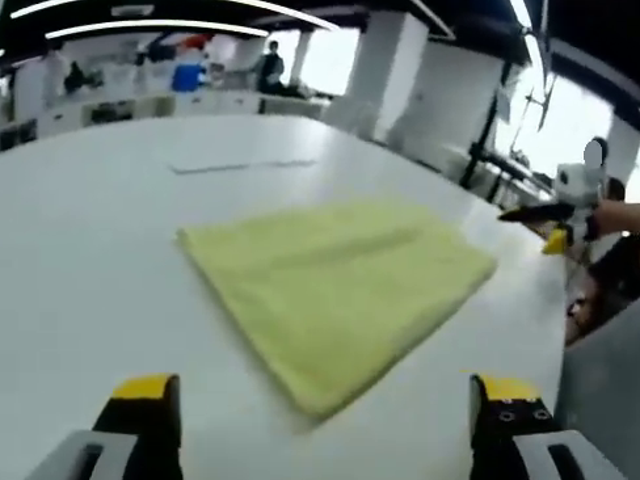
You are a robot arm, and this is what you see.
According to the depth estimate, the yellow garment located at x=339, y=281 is 25.9 centimetres from the camera.
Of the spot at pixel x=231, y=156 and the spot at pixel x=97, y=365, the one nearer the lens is the spot at pixel x=97, y=365.
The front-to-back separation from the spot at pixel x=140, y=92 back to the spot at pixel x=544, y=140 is 74.6 centimetres.
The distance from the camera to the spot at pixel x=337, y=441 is 13.1 centimetres.
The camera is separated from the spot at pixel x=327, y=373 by 17.2 centimetres.
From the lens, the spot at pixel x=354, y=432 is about 13.8 centimetres away.
